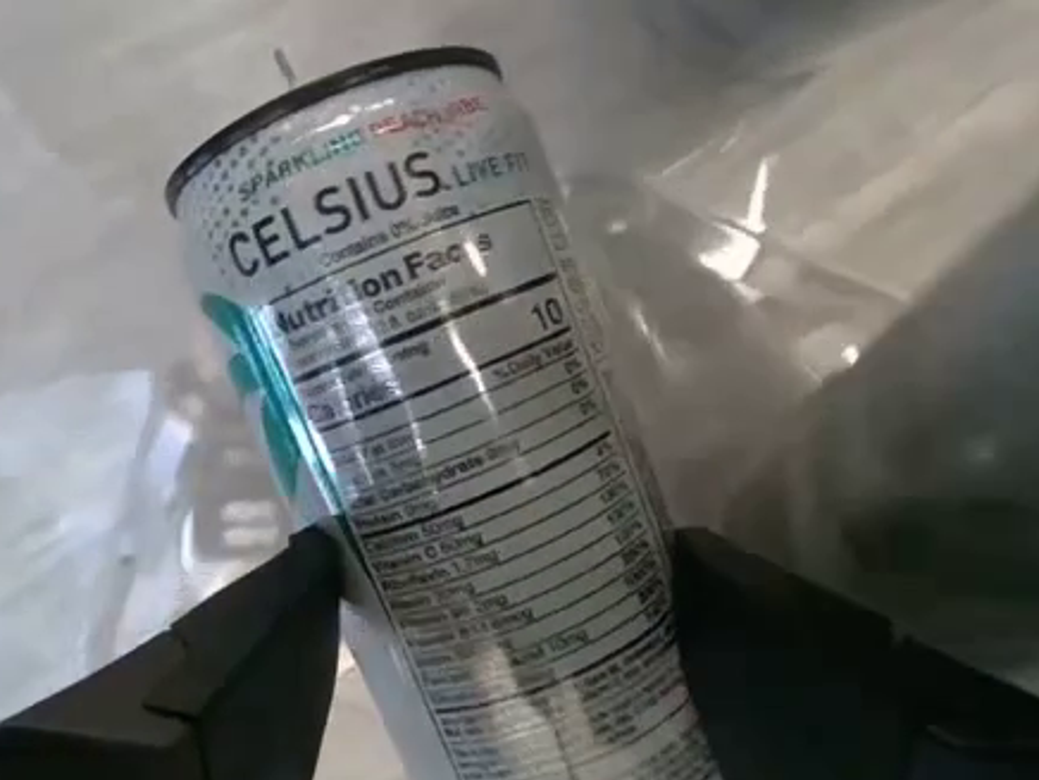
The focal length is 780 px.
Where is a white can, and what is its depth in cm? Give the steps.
Position in the image: (439, 454)
Edges: (331, 535), (622, 437)
Size in pixels = √((622 − 331)² + (535 − 437)²) = 307 px
True size ≈ 3.8 cm
Distance from the camera = focal length × true size ÷ size in pixels = 780 × 3.8 ÷ 307 = 9.7 cm
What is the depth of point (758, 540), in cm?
15.1
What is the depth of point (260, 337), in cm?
9.3
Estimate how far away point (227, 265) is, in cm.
9.3
